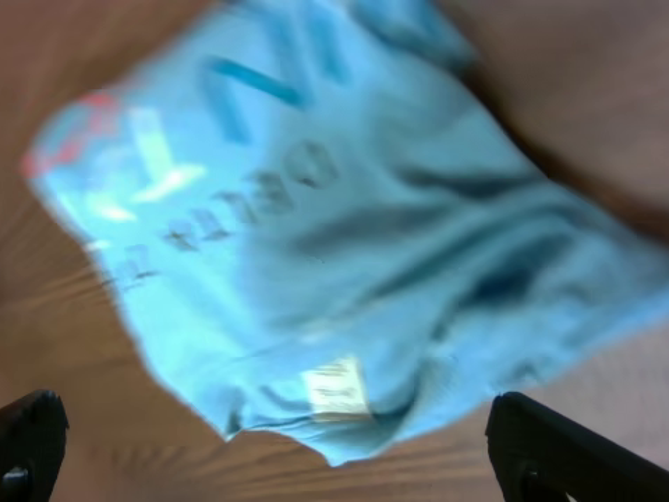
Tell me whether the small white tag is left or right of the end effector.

Right

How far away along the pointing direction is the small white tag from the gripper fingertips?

Approximately 9.1 cm

